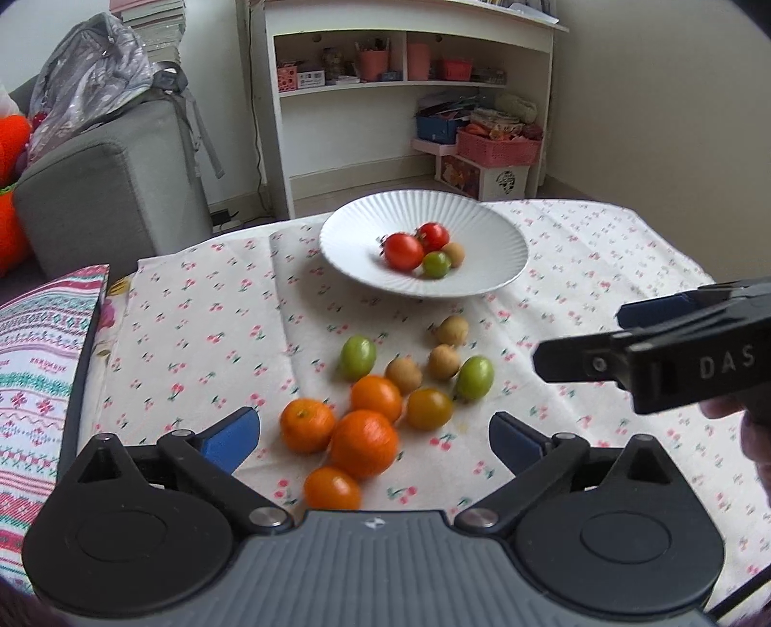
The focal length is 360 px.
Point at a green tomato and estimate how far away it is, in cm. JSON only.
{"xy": [477, 373], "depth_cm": 24.8}
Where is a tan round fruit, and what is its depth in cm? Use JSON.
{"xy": [443, 360], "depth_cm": 26.2}
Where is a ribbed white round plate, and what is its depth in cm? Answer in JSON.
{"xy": [352, 234], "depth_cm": 37.4}
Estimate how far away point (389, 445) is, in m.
0.202
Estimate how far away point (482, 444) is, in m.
0.231
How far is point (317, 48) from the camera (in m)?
0.940
